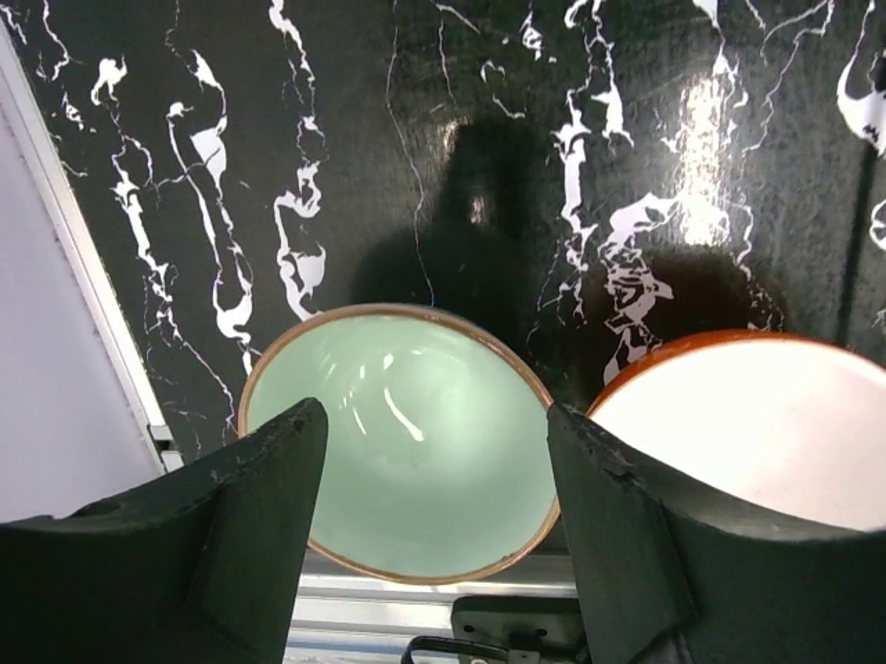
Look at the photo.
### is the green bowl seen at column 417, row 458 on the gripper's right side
no

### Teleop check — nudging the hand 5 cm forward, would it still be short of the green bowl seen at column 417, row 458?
no

